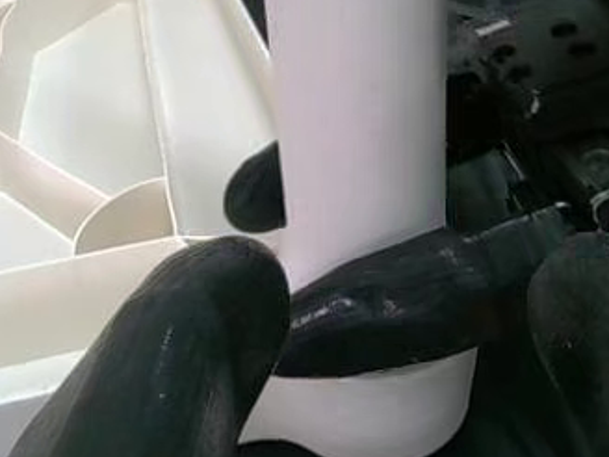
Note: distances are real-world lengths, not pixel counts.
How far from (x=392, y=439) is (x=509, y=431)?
0.109ft

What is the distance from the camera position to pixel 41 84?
328 mm

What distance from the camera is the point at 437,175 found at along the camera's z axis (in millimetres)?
141

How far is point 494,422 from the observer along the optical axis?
6.79 inches

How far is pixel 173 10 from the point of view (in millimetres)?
383

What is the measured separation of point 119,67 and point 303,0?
237 mm

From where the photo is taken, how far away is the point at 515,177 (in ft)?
0.581

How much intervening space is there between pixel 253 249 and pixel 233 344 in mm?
21

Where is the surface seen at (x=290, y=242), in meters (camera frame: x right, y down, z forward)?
(-0.003, 0.003, 0.150)

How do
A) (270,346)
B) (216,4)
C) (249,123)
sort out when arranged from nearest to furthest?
(270,346)
(249,123)
(216,4)

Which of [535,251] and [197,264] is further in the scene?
[535,251]

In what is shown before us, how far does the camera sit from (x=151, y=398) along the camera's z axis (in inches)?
2.54

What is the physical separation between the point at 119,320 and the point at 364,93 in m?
0.067

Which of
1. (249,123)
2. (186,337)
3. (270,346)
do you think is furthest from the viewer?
(249,123)

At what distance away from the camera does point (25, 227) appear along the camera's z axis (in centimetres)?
23.0

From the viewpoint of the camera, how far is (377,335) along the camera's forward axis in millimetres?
137

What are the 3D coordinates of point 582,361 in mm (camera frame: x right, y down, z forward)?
(31, 15, 82)

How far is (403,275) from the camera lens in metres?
0.138

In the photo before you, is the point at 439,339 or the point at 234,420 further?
the point at 439,339

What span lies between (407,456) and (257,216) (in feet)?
0.222

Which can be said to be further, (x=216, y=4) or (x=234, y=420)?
(x=216, y=4)

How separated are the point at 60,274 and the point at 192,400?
9.9 centimetres

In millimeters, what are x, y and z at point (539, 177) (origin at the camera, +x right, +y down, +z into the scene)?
(52, -11, 165)
